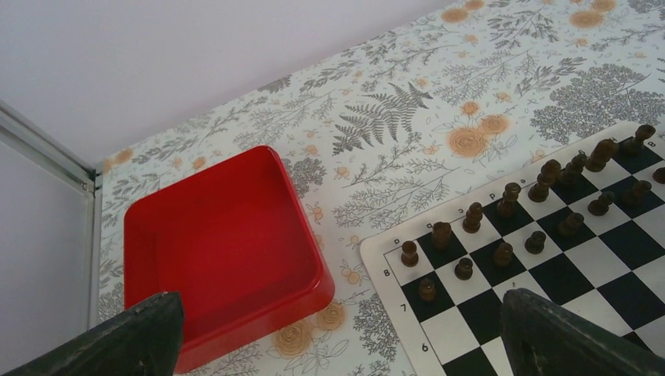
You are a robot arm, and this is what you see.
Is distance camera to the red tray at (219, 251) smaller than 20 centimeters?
no
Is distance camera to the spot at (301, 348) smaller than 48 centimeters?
yes
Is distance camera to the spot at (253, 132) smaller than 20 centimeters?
no
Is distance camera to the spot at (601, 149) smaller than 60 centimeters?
yes
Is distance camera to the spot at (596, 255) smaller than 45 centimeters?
yes
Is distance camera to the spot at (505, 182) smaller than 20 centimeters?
no
